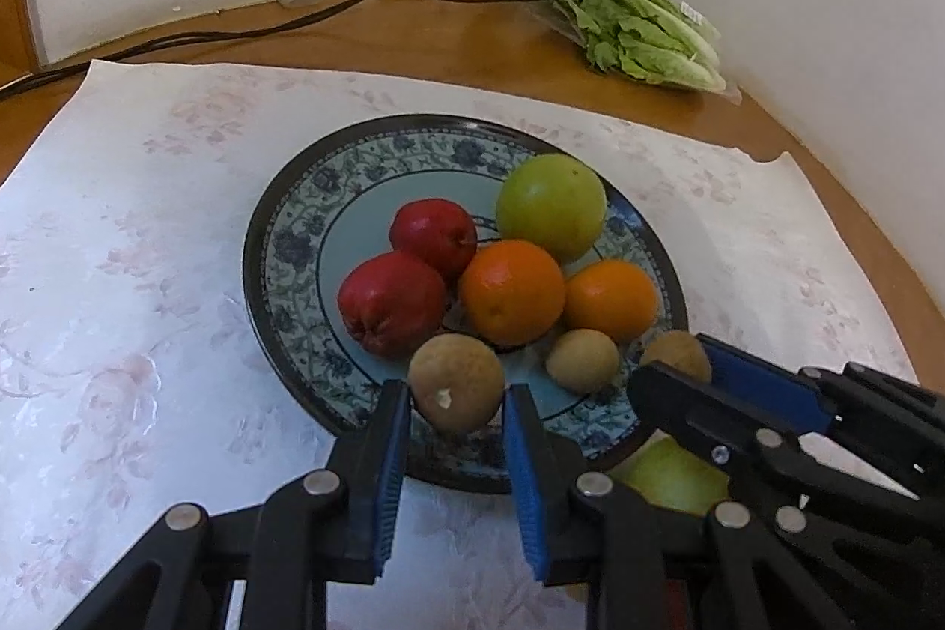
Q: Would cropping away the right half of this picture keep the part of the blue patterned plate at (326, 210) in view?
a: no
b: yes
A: b
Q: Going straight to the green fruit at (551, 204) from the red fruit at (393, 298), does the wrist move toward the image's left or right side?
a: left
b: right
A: b
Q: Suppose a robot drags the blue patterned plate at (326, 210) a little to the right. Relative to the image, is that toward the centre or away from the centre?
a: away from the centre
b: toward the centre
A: b
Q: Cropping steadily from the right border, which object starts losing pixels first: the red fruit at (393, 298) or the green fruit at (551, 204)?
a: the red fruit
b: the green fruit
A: b
